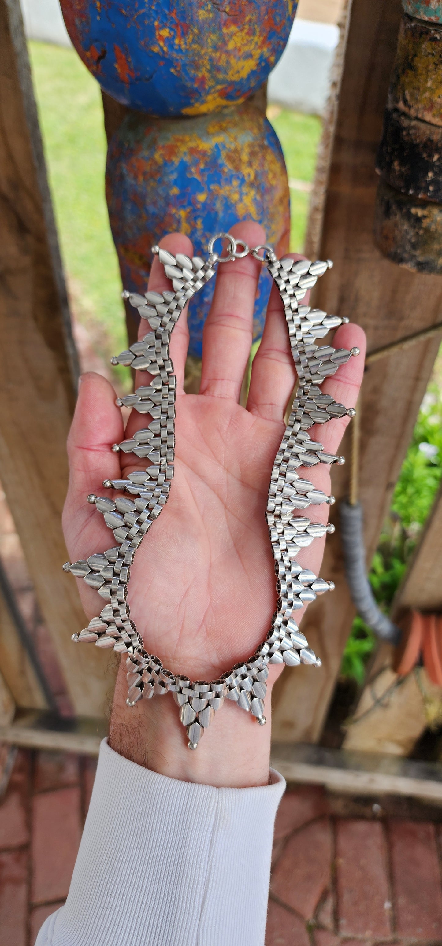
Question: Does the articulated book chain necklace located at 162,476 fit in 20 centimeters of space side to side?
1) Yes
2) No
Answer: 1) Yes

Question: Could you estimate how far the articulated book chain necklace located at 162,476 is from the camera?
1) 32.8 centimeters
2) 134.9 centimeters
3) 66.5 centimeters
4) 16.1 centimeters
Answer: 1) 32.8 centimeters

